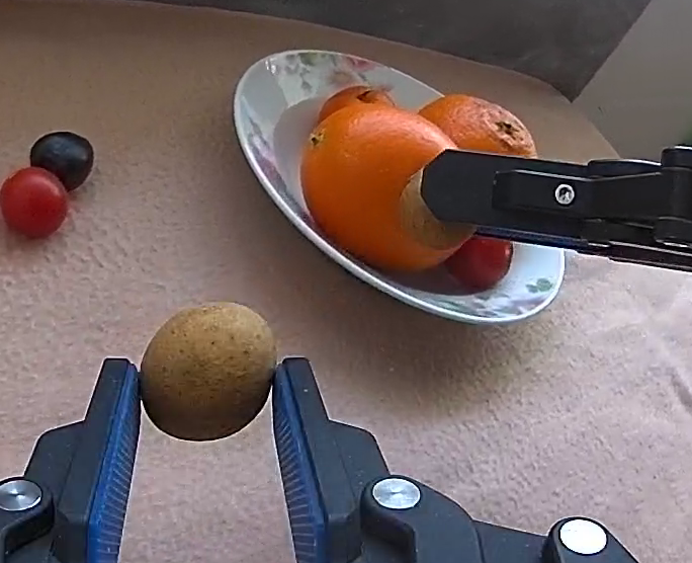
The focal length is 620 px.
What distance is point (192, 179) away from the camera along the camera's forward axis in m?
0.258

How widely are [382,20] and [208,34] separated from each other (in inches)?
5.51

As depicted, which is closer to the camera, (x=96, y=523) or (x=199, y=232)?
(x=96, y=523)

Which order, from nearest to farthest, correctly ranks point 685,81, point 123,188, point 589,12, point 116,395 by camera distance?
point 116,395 < point 123,188 < point 589,12 < point 685,81

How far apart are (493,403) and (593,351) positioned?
92 millimetres

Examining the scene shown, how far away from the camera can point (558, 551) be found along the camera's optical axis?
0.077m

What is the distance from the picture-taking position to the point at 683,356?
360 millimetres

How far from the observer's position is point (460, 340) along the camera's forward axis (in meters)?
0.272

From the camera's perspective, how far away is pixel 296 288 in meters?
0.247

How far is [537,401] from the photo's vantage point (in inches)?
10.57

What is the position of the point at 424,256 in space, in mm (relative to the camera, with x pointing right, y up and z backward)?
(31, 9, -245)

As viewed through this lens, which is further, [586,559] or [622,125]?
[622,125]

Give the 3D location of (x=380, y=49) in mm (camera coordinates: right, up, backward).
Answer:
(29, 160, -414)

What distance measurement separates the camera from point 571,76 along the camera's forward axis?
0.554m

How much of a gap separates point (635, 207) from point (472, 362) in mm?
149

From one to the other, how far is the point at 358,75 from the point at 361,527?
0.974 feet

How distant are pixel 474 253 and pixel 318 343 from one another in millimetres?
85

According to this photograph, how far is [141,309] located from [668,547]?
261 millimetres

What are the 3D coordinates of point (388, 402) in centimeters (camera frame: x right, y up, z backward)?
(1.7, -4.5, -23.1)

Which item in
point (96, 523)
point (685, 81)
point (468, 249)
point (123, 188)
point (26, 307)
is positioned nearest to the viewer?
point (96, 523)

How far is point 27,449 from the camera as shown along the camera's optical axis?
15.6 centimetres

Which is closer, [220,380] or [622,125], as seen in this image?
[220,380]

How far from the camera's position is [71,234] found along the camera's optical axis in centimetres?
21.0
